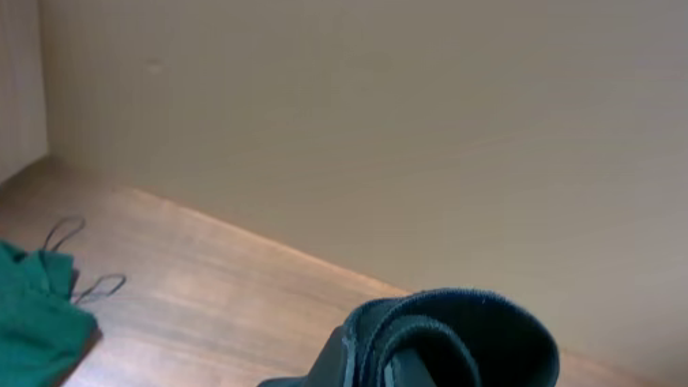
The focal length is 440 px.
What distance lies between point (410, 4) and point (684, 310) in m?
0.699

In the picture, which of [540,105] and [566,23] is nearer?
[566,23]

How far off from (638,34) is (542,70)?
0.365 ft

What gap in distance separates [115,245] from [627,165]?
2.613 feet

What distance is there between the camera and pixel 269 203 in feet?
2.609

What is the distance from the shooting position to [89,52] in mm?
692

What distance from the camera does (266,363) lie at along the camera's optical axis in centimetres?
66.2

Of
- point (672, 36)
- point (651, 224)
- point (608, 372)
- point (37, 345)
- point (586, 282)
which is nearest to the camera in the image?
point (672, 36)

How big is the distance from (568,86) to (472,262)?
1.135ft

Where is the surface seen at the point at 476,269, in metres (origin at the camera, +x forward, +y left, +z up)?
(0.776, -0.237, -0.135)

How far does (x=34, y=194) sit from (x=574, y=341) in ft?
3.333

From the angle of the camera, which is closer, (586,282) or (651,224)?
(651,224)

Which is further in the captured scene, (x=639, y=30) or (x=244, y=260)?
(x=244, y=260)

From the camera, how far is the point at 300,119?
0.676 m

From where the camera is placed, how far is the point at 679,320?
29.28 inches

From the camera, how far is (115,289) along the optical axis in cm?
68.5

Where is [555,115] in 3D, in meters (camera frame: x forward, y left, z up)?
(0.577, -0.286, 0.106)

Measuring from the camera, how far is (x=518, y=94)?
0.573 meters

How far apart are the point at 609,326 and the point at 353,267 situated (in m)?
0.492

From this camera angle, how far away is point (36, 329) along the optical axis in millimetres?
561

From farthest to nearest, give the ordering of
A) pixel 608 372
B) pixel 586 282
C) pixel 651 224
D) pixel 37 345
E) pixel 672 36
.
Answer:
pixel 608 372 → pixel 586 282 → pixel 651 224 → pixel 37 345 → pixel 672 36

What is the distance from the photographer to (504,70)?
557mm

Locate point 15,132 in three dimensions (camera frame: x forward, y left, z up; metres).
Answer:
(0.757, 0.536, 0.099)
